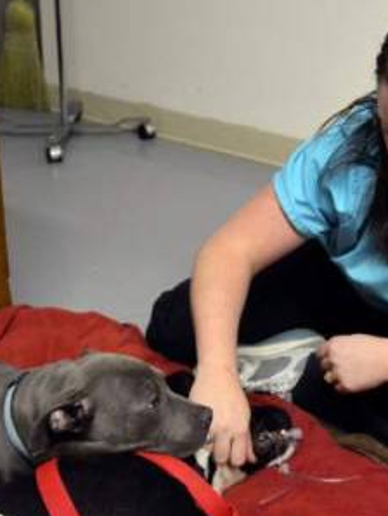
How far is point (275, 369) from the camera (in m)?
1.675
